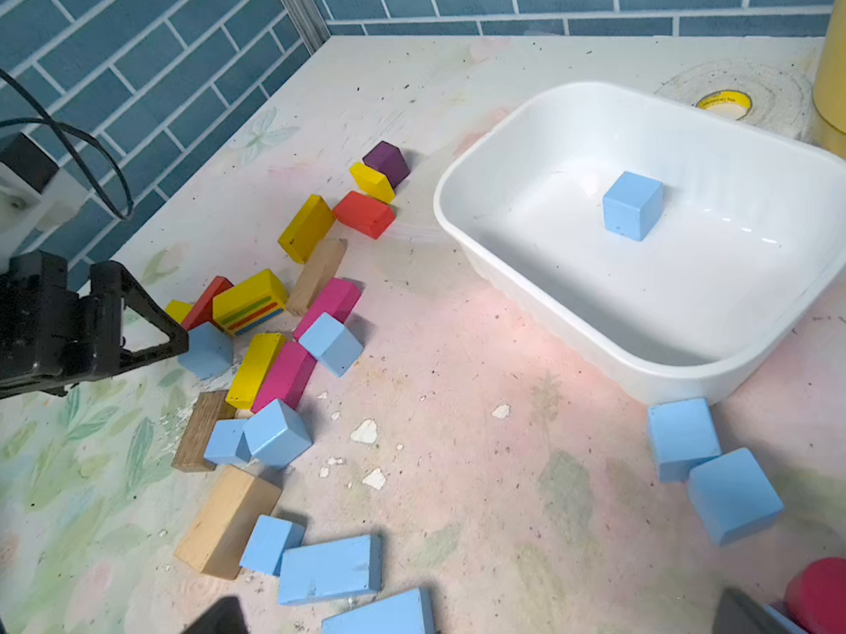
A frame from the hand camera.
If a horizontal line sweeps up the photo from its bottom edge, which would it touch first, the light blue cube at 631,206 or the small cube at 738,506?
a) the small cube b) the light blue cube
a)
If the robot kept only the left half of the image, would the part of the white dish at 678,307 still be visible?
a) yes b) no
b)
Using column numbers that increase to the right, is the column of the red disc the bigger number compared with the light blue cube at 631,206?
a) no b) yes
b)
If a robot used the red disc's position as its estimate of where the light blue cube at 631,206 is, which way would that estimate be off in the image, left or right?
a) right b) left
a)
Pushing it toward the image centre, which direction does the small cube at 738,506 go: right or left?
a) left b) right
a)
